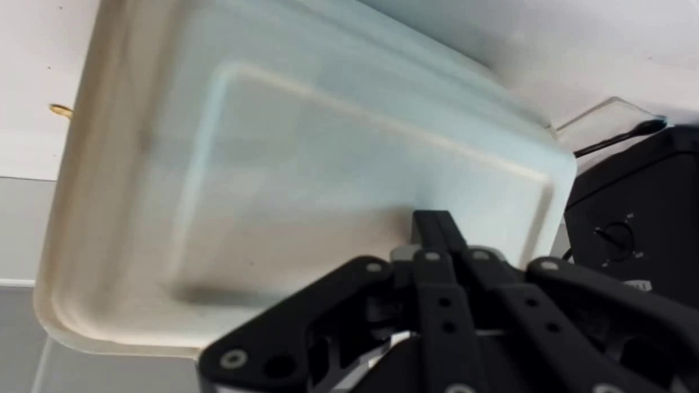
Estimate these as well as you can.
Query: Where along the depth axis is the spot at pixel (605, 38), counting from the camera, in mm?
Result: 244
Query: Checking: how far is the spot at pixel (144, 62) from my camera right now, in mm?
Result: 121
Query: Q: distance between the spot at pixel (144, 62) and the spot at pixel (455, 14), in mm?
Result: 170
Query: So how far away from us is the spot at pixel (455, 14) in this picture, in mm?
Result: 228
Query: The spot at pixel (225, 21): more than 90mm from the lens or not? Reply YES or NO.
Result: YES
Query: Would you say the spot at pixel (452, 279) lies more than 200mm from where the camera is? Reply YES or NO.
Result: NO
Query: Please report the distance between the lens and the spot at pixel (180, 74). I need it in mm.
Result: 124
